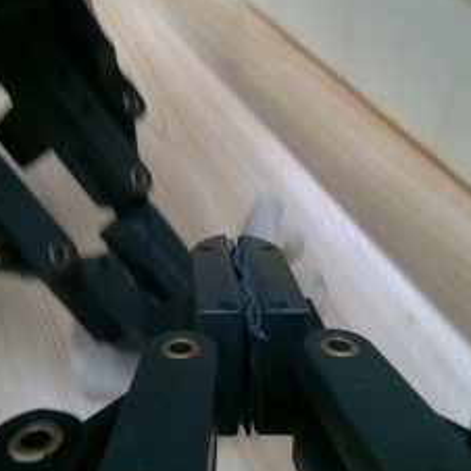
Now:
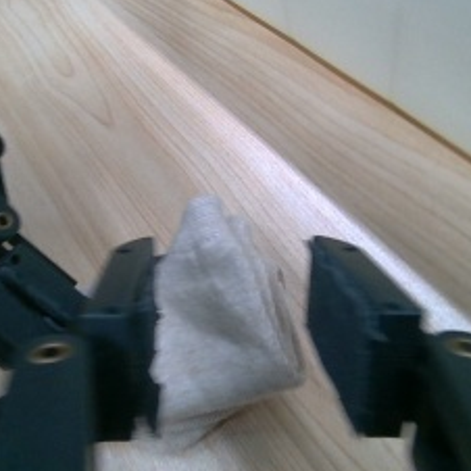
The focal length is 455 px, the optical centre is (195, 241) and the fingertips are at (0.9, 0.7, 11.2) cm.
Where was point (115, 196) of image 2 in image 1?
[166, 207]
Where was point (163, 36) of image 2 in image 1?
[221, 60]
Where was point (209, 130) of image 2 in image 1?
[258, 153]
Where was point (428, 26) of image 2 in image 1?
out of view
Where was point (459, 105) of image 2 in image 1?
out of view
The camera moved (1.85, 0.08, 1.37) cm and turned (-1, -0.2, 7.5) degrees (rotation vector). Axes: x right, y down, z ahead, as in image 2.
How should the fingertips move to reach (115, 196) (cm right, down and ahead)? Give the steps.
Match in image 1: (166, 207)
Lens distortion: small
Without the rotation = (166, 207) rotated by (1, 0.2, -7.5) degrees = (163, 203)
Shift in x = 163 - 115 = 48 px
Pixels from centre = 163 - 195 = -32 px
Depth = (focal length * move right - pixels from centre * move ahead) / shift = (455 * 1.85 - (-32) * 1.37) / 48 = (841.75 - (-43.84)) / 48 = 885.59 / 48 = 18.4 cm
Right of the camera = (x - centre x) * depth / focal length = (115 - 195) * 18.4 / 455 = -3.2 cm
Down from the camera = (y - centre y) * depth / focal length = (196 - 241) * 18.4 / 455 = -1.8 cm
Offset = (right, down, depth) - fingertips = (-3.2, -1.8, 18.4) - (0.9, 0.7, 11.2) = (-4.1, -2.5, 7.2) cm
Between the fingers? no
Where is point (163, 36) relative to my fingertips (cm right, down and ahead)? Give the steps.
Match in image 1: (221, 60)
Lens distortion: small
Without the rotation = (221, 60) rotated by (1, 0.2, -7.5) degrees = (198, 49)
Shift in x = 198 - 163 = 35 px
Pixels from centre = 198 - 195 = 3 px
Depth = (focal length * move right - pixels from centre * move ahead) / shift = (455 * 1.85 - 3 * 1.37) / 35 = (841.75 - 4.11) / 35 = 837.64 / 35 = 23.9 cm
Right of the camera = (x - centre x) * depth / focal length = (163 - 195) * 23.9 / 455 = -1.7 cm
Down from the camera = (y - centre y) * depth / focal length = (36 - 241) * 23.9 / 455 = -10.8 cm
Offset = (right, down, depth) - fingertips = (-1.7, -10.8, 23.9) - (0.9, 0.7, 11.2) = (-2.6, -11.5, 12.7) cm
Between the fingers? no
